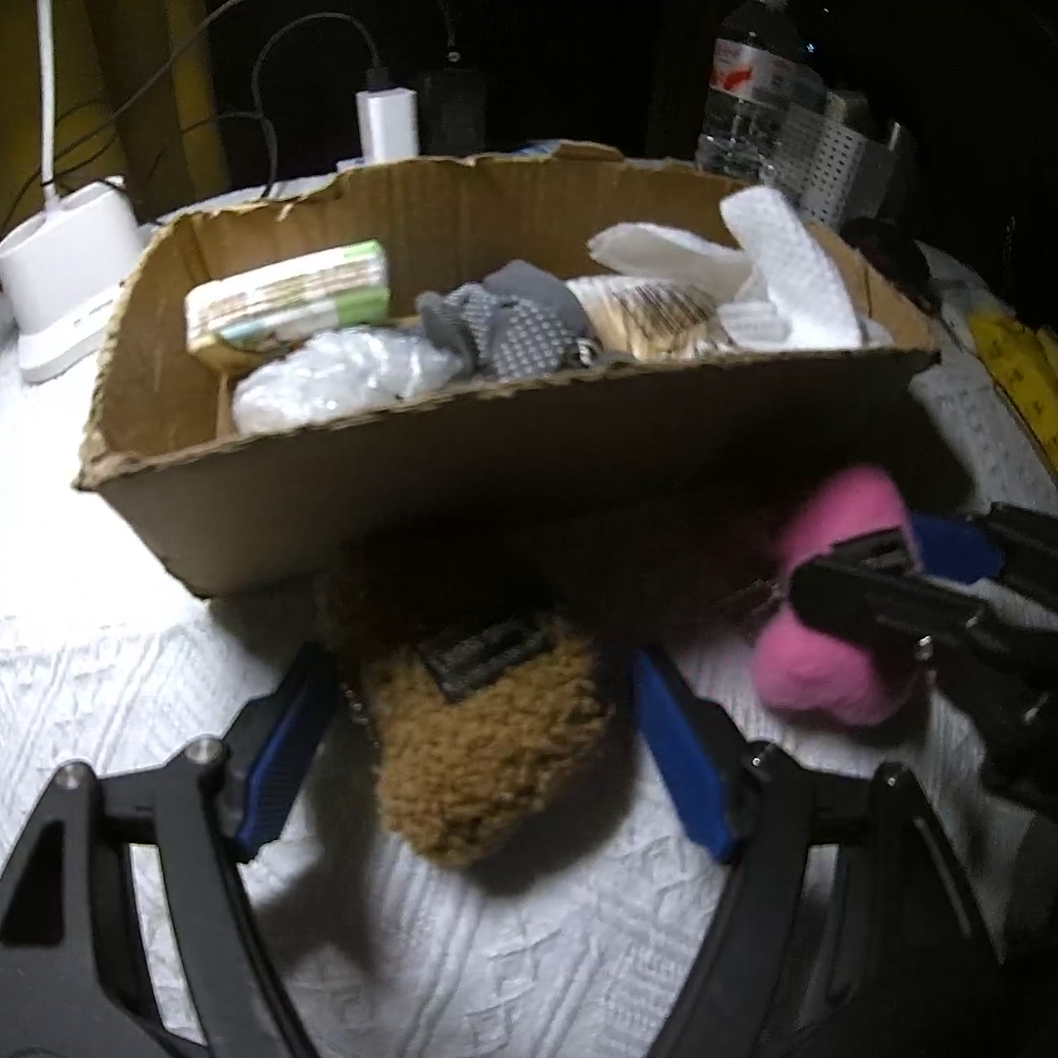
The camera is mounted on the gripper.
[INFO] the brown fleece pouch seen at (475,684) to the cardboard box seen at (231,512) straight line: 2 inches
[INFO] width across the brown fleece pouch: 2 inches
